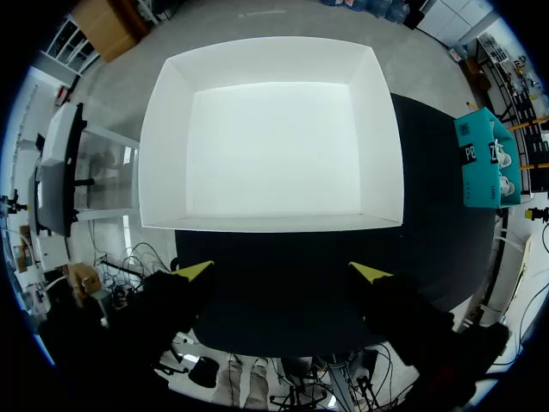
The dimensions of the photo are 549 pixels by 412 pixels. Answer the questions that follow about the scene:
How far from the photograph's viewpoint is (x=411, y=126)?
1.091 feet

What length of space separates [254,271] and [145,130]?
0.334m

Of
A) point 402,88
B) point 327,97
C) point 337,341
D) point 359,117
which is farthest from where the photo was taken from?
point 402,88

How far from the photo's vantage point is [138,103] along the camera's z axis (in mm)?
1158

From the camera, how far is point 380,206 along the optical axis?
264 mm

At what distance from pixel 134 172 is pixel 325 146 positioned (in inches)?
57.85

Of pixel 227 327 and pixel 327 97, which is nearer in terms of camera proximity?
pixel 327 97

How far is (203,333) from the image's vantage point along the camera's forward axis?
37.6 centimetres

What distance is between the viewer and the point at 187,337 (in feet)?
3.814

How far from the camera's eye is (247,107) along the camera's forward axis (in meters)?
0.343

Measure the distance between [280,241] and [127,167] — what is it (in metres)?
1.577

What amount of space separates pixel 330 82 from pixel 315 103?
2.88 inches

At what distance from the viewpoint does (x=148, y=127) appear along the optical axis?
0.722ft

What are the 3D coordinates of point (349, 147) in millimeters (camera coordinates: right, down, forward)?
(154, -120, 339)

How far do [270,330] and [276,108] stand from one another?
507 millimetres

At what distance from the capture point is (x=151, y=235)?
118.1 centimetres

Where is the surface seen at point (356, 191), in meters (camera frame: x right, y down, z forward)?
(0.166, -0.028, 0.343)

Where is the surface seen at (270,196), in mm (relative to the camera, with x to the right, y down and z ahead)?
(-8, -17, 350)

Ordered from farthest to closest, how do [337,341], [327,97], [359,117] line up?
[337,341], [327,97], [359,117]

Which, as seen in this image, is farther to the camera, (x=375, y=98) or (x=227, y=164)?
(x=227, y=164)

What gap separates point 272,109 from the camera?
0.341 metres

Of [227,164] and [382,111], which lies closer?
[382,111]

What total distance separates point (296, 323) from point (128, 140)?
156.8cm
